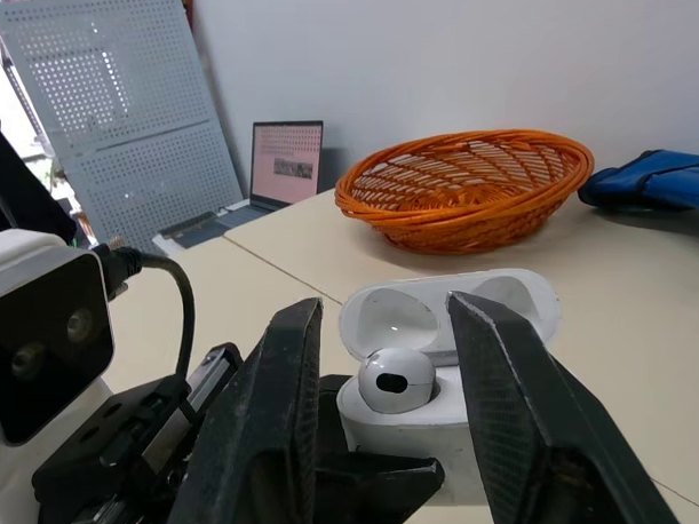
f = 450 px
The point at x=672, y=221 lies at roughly 47 cm from the camera.
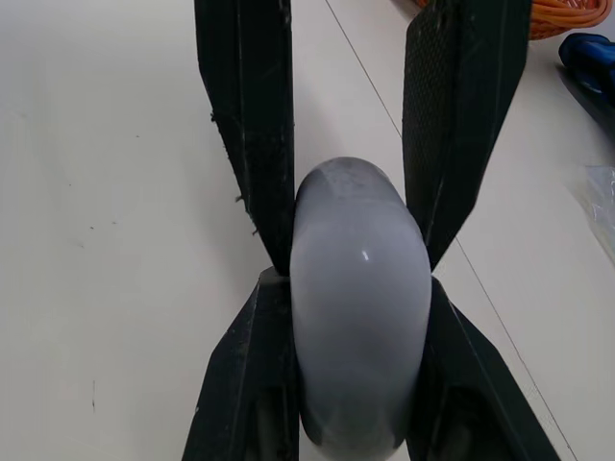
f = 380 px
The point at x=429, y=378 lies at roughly 6 cm from the camera.
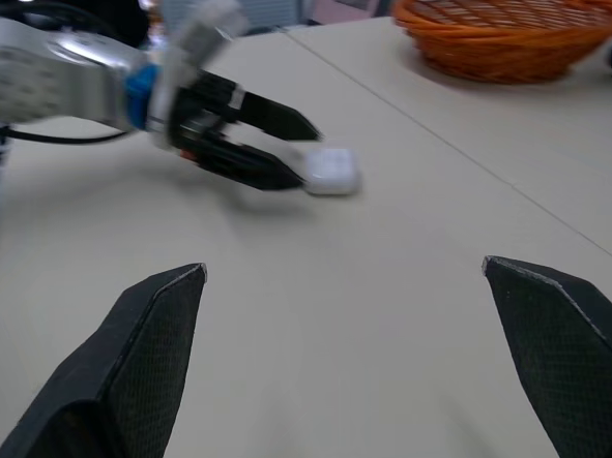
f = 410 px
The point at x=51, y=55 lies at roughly 27 cm from the camera.
